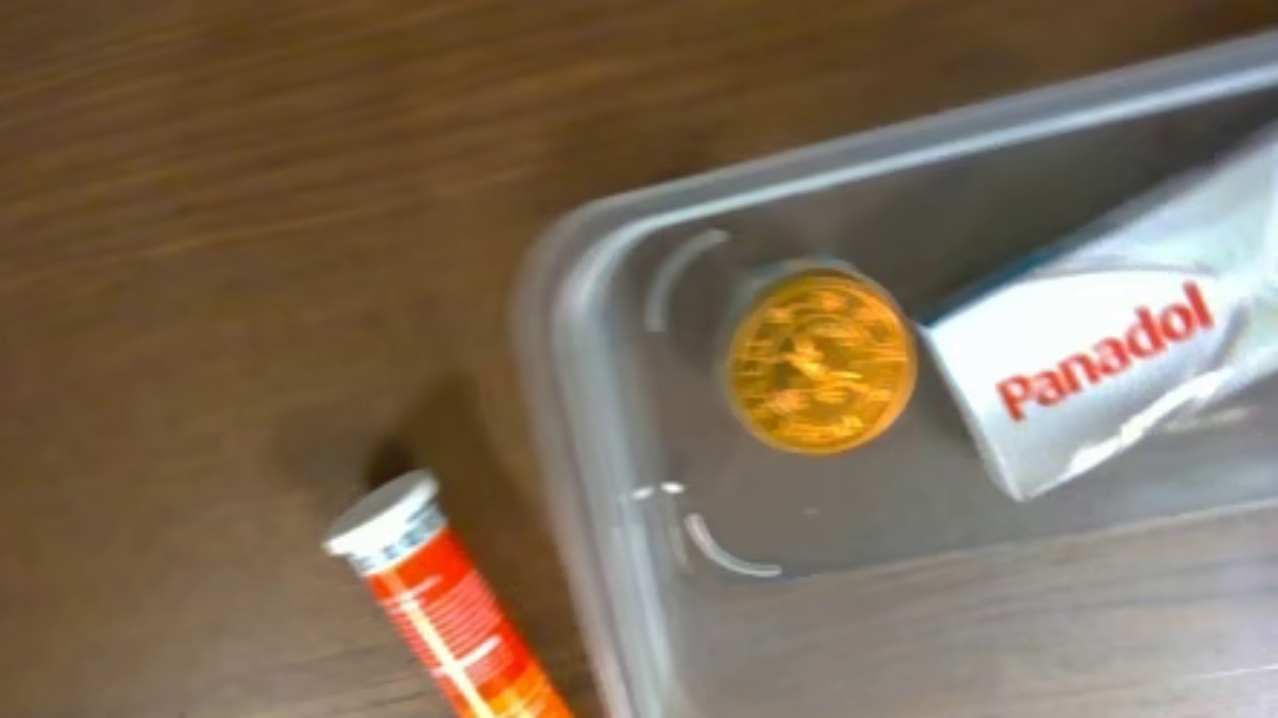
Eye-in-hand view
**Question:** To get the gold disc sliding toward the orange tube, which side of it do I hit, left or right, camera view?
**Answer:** right

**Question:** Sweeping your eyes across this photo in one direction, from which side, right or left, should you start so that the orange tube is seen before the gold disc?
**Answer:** left

